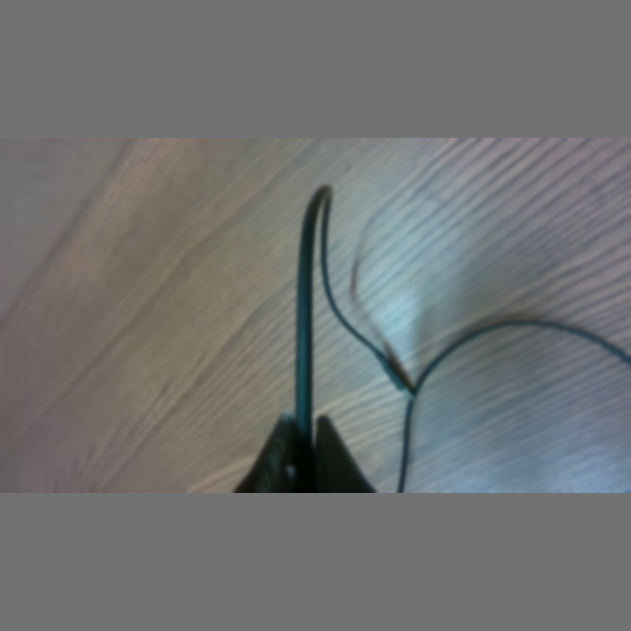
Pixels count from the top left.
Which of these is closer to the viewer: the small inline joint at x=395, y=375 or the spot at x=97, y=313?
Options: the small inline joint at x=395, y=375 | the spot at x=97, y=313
the small inline joint at x=395, y=375
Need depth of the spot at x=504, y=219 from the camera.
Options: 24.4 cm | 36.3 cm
24.4 cm
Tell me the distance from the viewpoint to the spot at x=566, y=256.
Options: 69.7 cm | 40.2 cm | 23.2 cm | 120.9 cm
23.2 cm
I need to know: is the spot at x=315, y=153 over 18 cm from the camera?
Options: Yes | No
Yes
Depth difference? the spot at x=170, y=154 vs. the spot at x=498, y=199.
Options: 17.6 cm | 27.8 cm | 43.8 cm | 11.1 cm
11.1 cm
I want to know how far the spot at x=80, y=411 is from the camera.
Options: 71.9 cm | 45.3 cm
45.3 cm
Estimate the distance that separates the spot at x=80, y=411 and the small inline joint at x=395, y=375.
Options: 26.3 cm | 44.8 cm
44.8 cm
